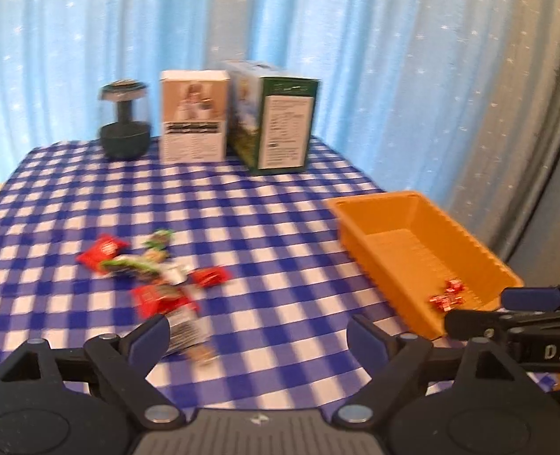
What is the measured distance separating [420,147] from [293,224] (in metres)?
0.698

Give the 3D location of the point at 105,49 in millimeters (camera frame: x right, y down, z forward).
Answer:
(-483, -513, 746)

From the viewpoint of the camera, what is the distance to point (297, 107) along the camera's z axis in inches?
24.03

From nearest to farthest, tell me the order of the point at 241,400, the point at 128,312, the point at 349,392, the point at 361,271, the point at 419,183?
the point at 241,400, the point at 349,392, the point at 128,312, the point at 361,271, the point at 419,183

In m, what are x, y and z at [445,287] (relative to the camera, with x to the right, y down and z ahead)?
(0.258, 0.090, 0.461)

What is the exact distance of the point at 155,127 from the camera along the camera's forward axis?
0.765 metres

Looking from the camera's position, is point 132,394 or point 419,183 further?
point 419,183

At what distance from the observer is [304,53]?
2.671 feet

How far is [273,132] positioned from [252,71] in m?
0.133

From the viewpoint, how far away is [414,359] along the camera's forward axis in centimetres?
8.1

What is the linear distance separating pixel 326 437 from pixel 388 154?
1.094m

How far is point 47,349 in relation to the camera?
74 mm

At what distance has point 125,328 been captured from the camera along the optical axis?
32.7 cm

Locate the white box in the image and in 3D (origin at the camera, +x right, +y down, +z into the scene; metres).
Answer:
(194,115), at (-0.169, -0.227, 0.626)

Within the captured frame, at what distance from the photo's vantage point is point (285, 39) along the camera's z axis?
0.808m

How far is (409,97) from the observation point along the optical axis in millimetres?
928

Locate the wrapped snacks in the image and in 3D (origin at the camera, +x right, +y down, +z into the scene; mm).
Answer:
[155, 276], at (-152, 59, 380)

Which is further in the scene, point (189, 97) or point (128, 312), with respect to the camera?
point (189, 97)

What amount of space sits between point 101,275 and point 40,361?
35.7 centimetres
